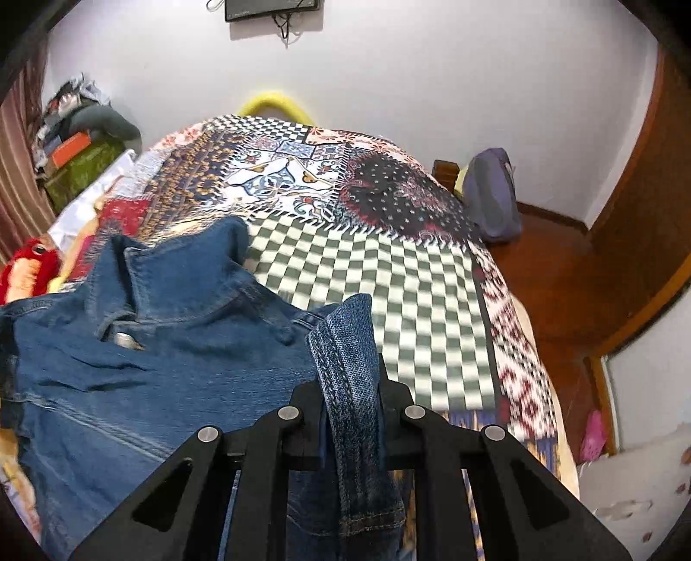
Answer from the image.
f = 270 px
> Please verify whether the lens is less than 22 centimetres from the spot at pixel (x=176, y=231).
Nope.
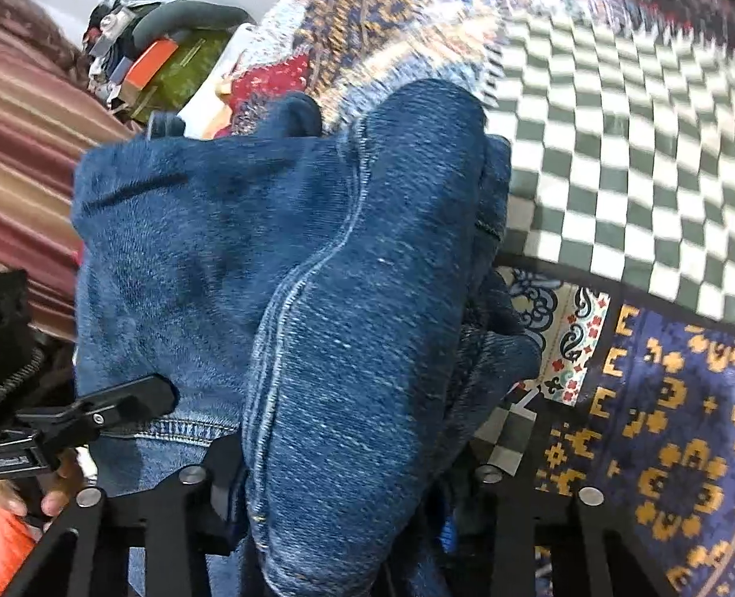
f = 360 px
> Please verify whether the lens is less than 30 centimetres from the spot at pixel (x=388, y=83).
Yep.
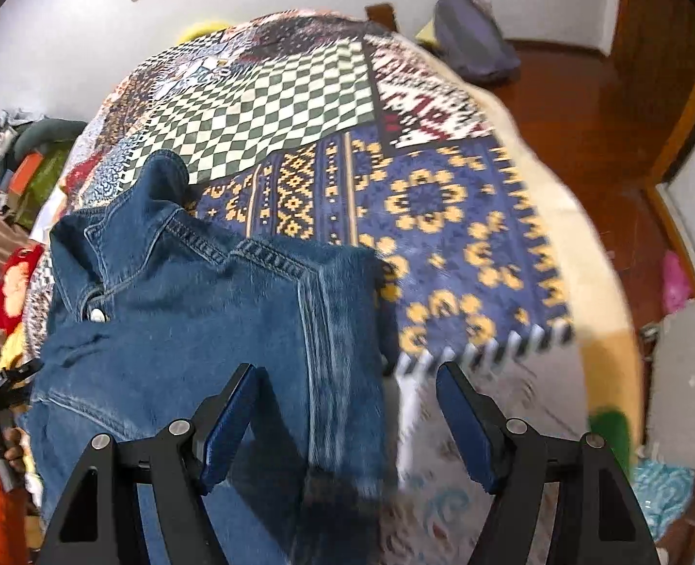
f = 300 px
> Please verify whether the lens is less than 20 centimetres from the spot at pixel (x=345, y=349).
Yep.
